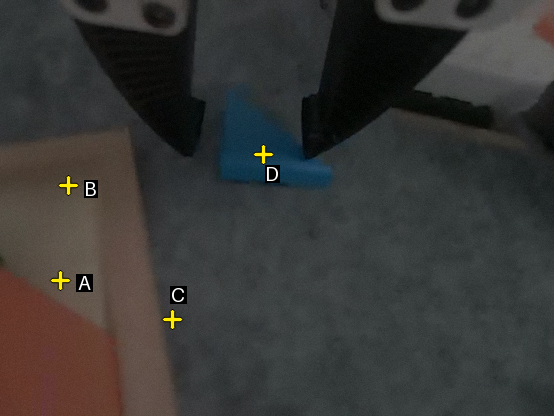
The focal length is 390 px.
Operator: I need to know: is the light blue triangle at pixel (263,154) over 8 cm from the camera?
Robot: Yes.
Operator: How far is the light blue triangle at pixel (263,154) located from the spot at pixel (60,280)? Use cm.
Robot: Approximately 6.6 cm.
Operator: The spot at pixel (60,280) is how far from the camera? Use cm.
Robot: Approximately 10.0 cm.
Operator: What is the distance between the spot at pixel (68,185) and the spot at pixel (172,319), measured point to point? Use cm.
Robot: Approximately 5.1 cm.
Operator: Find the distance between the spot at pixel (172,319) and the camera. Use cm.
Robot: Approximately 9.9 cm.
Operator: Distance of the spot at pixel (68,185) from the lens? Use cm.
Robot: Approximately 11.5 cm.
